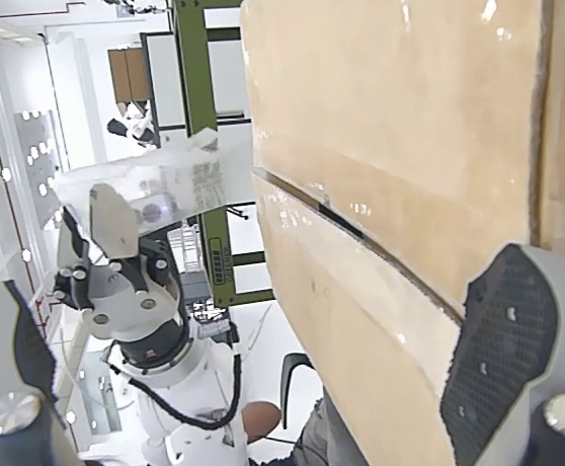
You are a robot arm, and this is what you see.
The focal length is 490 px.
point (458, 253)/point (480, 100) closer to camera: Point (480, 100)
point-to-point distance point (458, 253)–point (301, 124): 14.2 cm
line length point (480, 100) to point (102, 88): 694.7 cm
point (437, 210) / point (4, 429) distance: 11.5 cm
